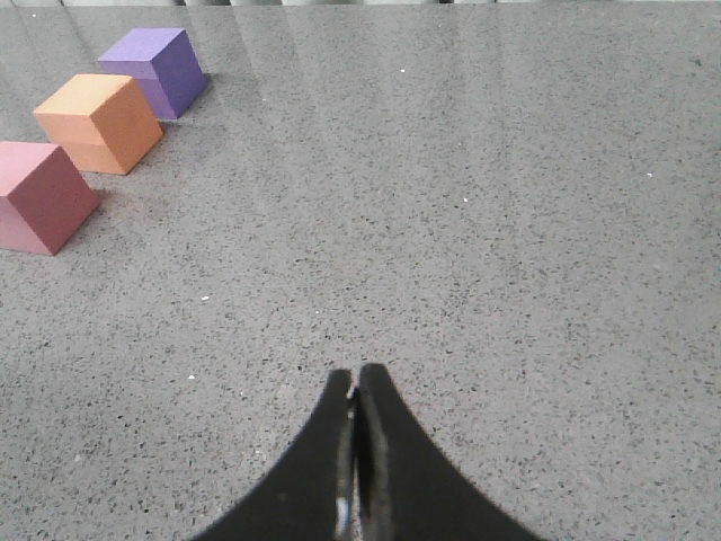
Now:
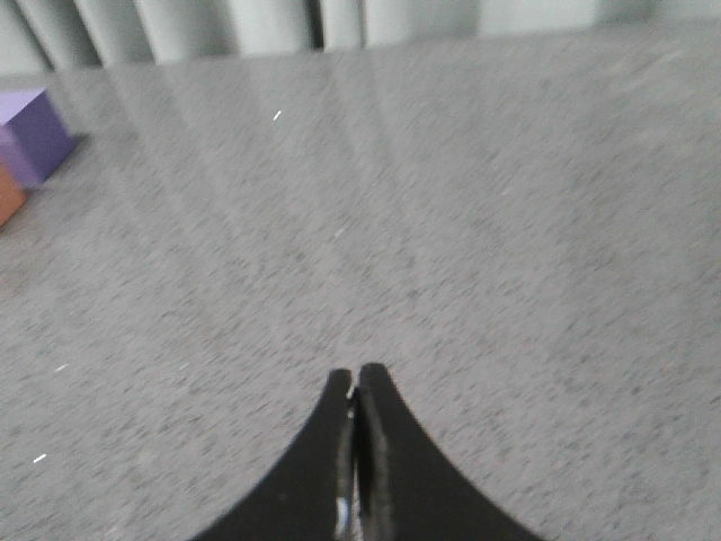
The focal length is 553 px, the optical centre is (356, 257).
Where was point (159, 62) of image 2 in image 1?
[284, 6]
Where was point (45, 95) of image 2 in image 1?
[184, 34]
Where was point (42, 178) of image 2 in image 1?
[178, 114]
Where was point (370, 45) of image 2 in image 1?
[502, 2]
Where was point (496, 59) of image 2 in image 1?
[641, 28]
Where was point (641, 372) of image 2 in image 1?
out of view
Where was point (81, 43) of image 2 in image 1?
out of view
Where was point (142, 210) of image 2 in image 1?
[273, 156]
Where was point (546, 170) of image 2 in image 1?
[694, 157]
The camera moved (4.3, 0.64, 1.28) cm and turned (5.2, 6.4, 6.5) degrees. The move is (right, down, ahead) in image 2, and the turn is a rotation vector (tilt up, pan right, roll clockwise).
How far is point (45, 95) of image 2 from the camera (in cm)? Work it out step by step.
Same point in image 1: (184, 34)
Lens distortion: small
With the camera's turn undone = (184, 34) rotated by (-5.2, -6.4, -6.5) degrees = (98, 106)
Shift in x = 98 − 45 = 53 px
Pixels from centre = 98 − 356 = -258 px
Depth = (focal length × move right − pixels from centre × move ahead) / shift = (553 × 4.3 − (-258) × 1.28) / 53 = (2377.9 − (-330.24)) / 53 = 2708.14 / 53 = 51.1 cm
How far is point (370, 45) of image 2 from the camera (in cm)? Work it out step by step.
Same point in image 1: (502, 2)
Lens distortion: small
With the camera's turn undone = (502, 2) rotated by (-5.2, -6.4, -6.5) degrees = (408, 54)
Shift in x = 408 − 370 = 38 px
Pixels from centre = 408 − 356 = 52 px
Depth = (focal length × move right − pixels from centre × move ahead) / shift = (553 × 4.3 − 52 × 1.28) / 38 = (2377.9 − 66.56) / 38 = 2311.34 / 38 = 60.8 cm
